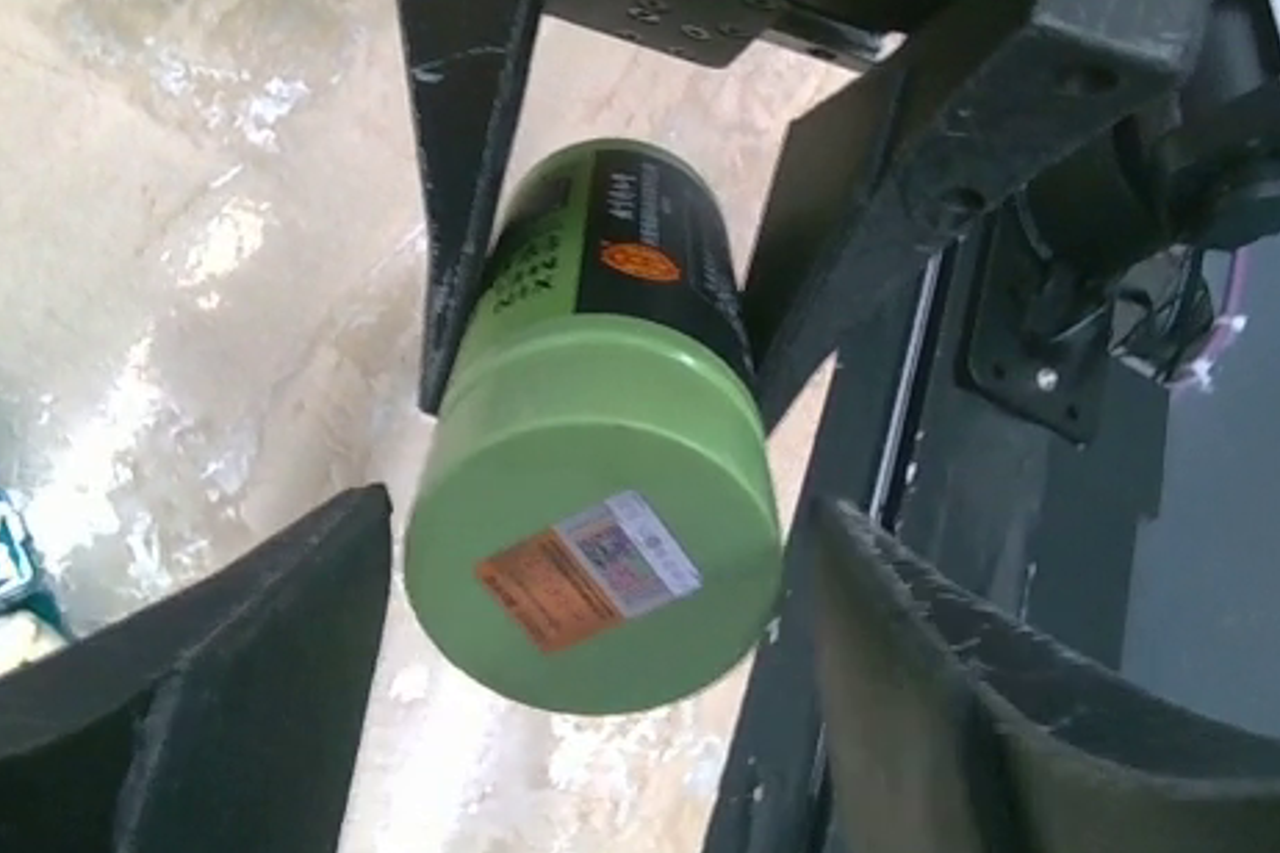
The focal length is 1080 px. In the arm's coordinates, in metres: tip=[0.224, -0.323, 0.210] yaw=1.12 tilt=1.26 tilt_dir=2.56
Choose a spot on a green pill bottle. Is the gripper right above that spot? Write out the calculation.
Green pill bottle: at (591, 544)
Going straight down, the gripper lands at: (595, 522)
Error right in the image ≈ -0.003 m
Error up in the image ≈ -0.004 m
Image right, in the arm's axes = (cos(yaw), sin(yaw)) = (cos(1.12), sin(1.12)) = (0.436, 0.900)
Image up, in the arm's axes = (-sin(yaw), cos(yaw)) = (-0.900, 0.436)
Move = error right × image right + error up × image up = -0.003 × (0.436, 0.900) + (-0.004) × (-0.900, 0.436) = (0.002, -0.004) m
Goal = tip + move = (0.224, -0.323) + (0.002, -0.004) = (0.226, -0.327) m
Distance to move = √(0.002² + (-0.004)²) = 0.004 m
Lined up (within 0.02 m)? 0.004 < 0.02, so yes
